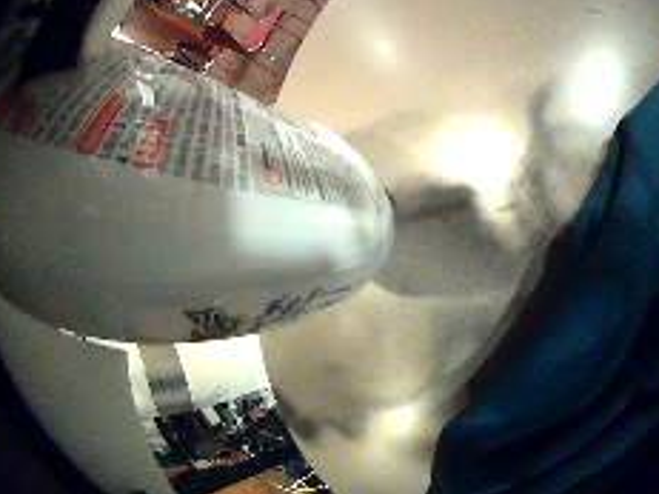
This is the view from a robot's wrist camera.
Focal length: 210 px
Guess how far the spot at pixel 352,1 is from the lens. Use a full sentence.
Answer:
In camera coordinates, the spot at pixel 352,1 has a depth of 131 mm.
Guess how far the spot at pixel 532,247 is from the lens. Use a full sentence.
Answer:
In camera coordinates, the spot at pixel 532,247 has a depth of 69 mm.
Guess how far the spot at pixel 372,378 is from the lens. Use a full sentence.
Answer:
In camera coordinates, the spot at pixel 372,378 has a depth of 119 mm.
